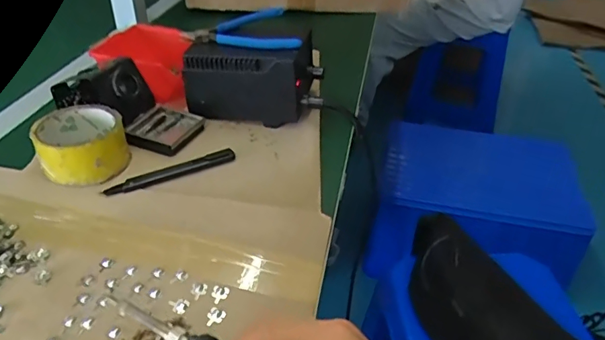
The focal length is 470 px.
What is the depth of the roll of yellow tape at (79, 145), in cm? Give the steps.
Opposite edges: (33, 145), (128, 145)
Real size: about 10.0 cm
Size in the image = 128 - 33 = 95 px
Depth = focal length * real size / size in the image = 470 * 10.0 / 95 = 49.5 cm
